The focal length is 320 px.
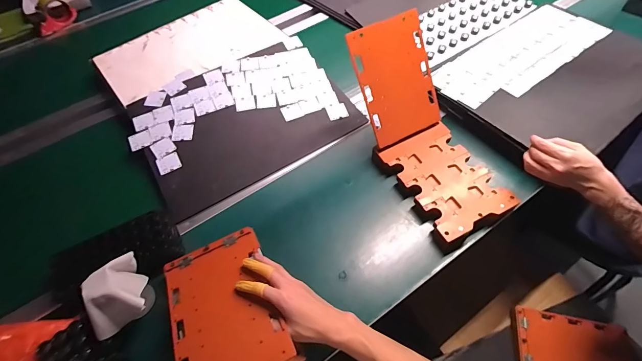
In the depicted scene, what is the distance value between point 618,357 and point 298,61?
1.040 metres

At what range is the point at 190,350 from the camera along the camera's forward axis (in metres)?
0.451

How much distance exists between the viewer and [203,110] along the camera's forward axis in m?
0.780

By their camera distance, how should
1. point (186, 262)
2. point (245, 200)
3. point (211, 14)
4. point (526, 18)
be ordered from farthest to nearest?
point (211, 14), point (526, 18), point (245, 200), point (186, 262)

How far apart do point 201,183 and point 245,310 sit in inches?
12.39

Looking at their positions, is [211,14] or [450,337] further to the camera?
[211,14]

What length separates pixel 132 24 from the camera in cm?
114.8

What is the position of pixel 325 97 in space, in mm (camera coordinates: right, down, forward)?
(11, -207, 797)

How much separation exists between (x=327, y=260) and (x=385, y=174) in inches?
8.71

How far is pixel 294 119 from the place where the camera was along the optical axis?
76.9 centimetres

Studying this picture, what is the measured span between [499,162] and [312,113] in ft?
1.446

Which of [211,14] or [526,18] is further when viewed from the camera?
[211,14]

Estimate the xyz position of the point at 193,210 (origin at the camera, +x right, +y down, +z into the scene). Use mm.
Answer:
(-260, 61, 648)

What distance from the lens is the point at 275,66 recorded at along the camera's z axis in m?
0.846

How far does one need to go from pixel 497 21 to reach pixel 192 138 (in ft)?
2.975

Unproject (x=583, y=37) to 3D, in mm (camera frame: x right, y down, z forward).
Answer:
(645, -352, 781)

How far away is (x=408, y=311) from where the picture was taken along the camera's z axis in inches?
31.87

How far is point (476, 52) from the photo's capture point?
2.595 ft

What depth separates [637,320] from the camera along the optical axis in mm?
1134

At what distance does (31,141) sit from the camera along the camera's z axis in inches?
30.74

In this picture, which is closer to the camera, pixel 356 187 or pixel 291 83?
pixel 356 187

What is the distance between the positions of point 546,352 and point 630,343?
0.191 meters

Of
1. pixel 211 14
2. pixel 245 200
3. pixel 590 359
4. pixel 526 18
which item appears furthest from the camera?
pixel 211 14
